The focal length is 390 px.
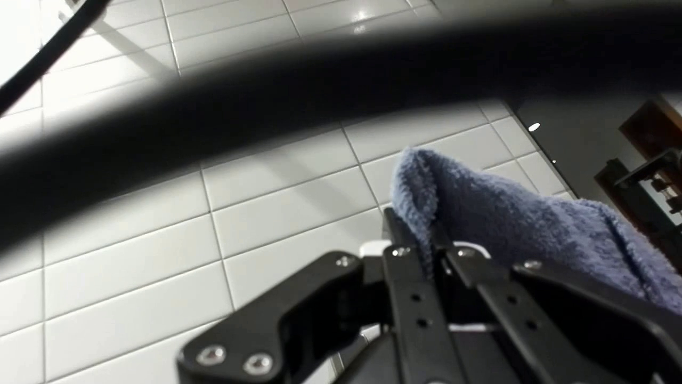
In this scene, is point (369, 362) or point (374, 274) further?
point (374, 274)

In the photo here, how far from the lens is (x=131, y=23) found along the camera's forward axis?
76.7 cm

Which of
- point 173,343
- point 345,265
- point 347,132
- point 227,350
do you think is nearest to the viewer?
point 227,350

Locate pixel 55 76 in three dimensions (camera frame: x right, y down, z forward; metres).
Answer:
(-0.514, -0.208, 0.704)

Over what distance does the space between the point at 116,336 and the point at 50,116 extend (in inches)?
16.17

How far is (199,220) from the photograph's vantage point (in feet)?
1.87

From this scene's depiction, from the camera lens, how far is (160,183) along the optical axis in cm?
60.2

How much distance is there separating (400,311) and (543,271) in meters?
0.05

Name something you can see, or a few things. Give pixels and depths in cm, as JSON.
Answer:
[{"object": "blue towel", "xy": [522, 224], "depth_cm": 15.4}]

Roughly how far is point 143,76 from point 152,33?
108mm

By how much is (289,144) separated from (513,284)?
0.55 m

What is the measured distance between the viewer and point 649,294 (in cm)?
15.0

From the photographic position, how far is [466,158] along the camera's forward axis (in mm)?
608

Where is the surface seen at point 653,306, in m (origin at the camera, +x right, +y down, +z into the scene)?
(0.082, 0.030, 0.102)

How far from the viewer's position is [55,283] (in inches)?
20.97

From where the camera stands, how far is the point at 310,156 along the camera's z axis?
0.62 metres

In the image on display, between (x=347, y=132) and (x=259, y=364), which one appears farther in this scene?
(x=347, y=132)

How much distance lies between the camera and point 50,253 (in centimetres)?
55.3
